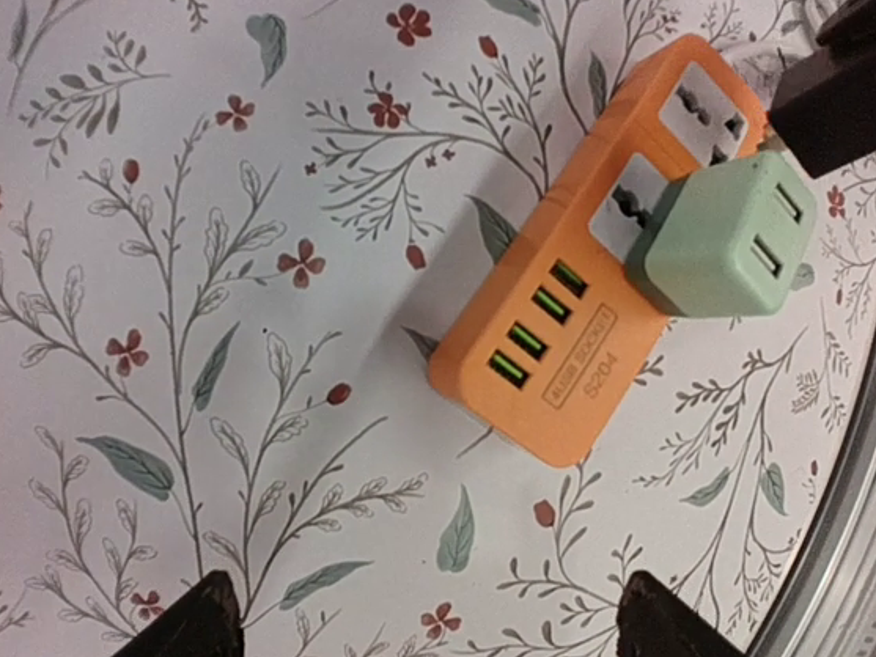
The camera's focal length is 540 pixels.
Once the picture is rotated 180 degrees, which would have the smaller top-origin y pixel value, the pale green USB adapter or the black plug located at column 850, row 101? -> The pale green USB adapter
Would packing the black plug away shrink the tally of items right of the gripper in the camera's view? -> Yes
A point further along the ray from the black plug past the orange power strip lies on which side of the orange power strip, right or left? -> Left
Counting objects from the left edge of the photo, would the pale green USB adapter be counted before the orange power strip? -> No
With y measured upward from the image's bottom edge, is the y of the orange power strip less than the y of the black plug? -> Yes
